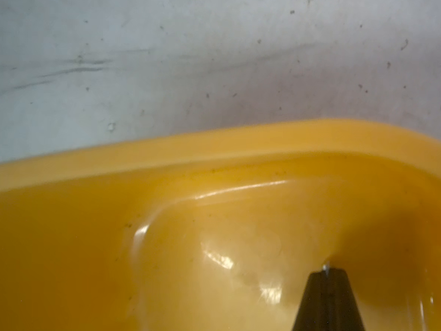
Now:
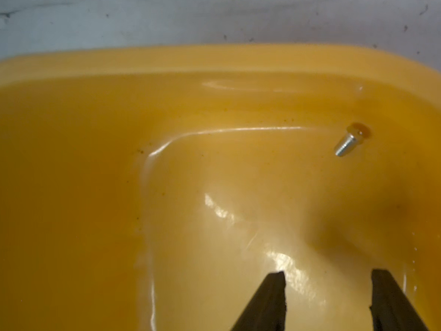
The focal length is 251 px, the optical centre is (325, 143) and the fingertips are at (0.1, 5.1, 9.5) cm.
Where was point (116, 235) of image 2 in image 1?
[107, 322]
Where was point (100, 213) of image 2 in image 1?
[88, 300]
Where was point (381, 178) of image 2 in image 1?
[384, 220]
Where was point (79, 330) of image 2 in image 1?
out of view
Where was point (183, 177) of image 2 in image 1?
[176, 246]
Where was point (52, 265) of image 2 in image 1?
out of view
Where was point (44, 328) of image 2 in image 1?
out of view
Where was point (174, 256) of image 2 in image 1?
out of view
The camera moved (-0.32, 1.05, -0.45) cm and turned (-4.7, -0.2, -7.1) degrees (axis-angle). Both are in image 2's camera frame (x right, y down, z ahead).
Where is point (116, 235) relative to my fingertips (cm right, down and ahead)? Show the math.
In image 1: (107, 322)
Lens distortion: small, but non-square pixels can throw off triangulation
Depth ≈ 11.9 cm
Right of the camera ≈ -9.9 cm
Down from the camera ≈ 4.1 cm
From the fingertips = (right, down, depth) - fingertips = (-9.9, 4.1, 11.9) - (0.1, 5.1, 9.5) = (-10.0, -1.0, 2.4) cm
Is that point where the fingertips would close? no
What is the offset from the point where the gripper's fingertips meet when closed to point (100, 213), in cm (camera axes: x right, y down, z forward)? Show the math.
In image 1: (88, 300)
Lens distortion: small, but non-square pixels can throw off triangulation
Depth ≈ 11.2 cm
Right of the camera ≈ -10.0 cm
Down from the camera ≈ 2.9 cm
From the fingertips = (right, down, depth) - fingertips = (-10.0, 2.9, 11.2) - (0.1, 5.1, 9.5) = (-10.1, -2.2, 1.7) cm
Is that point where the fingertips would close? no
